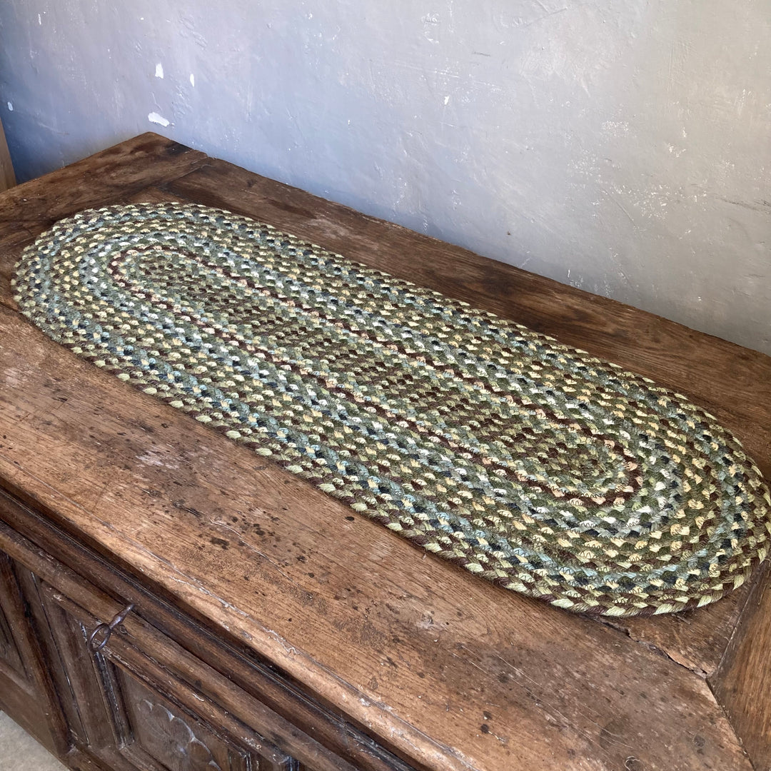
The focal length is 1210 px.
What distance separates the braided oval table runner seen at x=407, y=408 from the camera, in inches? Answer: Approx. 48.5 in
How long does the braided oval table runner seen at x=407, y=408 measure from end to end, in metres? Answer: Approx. 0.820 m
